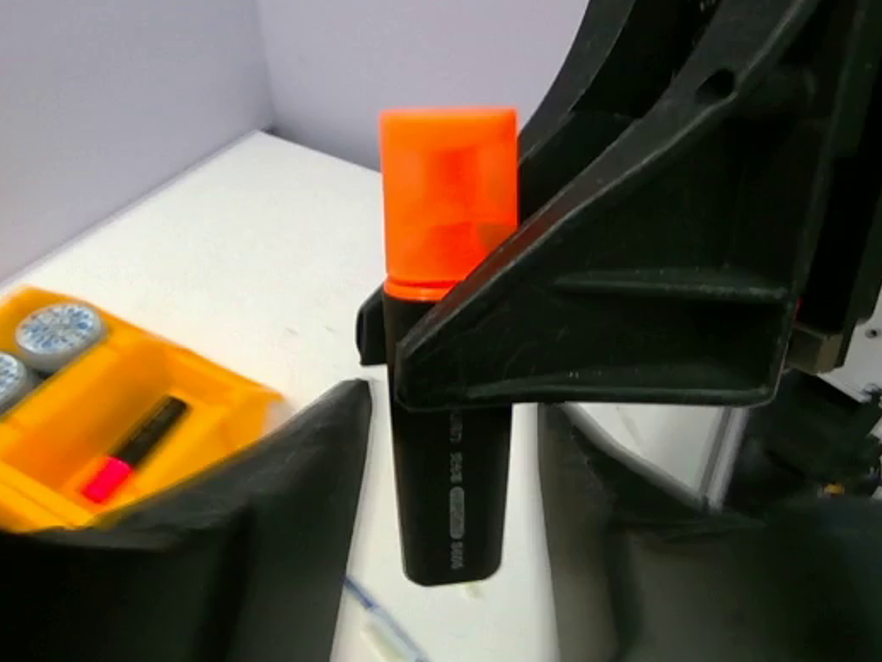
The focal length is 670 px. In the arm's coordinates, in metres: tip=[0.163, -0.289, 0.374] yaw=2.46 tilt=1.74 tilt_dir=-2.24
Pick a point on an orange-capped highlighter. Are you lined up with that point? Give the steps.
Orange-capped highlighter: pixel (446, 493)
Going straight down, the gripper lands at: (448, 401)
Gap right in the image ≈ 0.001 m
Gap up in the image ≈ -0.015 m
Image right, in the arm's axes = (cos(yaw), sin(yaw)) = (cos(2.46), sin(2.46)) = (-0.777, 0.630)
Image up, in the arm's axes = (-sin(yaw), cos(yaw)) = (-0.630, -0.777)
Move = gap right × image right + gap up × image up = 0.001 × (-0.777, 0.630) + (-0.015) × (-0.630, -0.777) = (0.009, 0.012) m
New position = tip + move = (0.163, -0.289) + (0.009, 0.012) = (0.172, -0.277) m
Distance to move = √(0.009² + 0.012²) = 0.015 m
Lined up (within 0.02 m)? 0.015 < 0.02, so yes
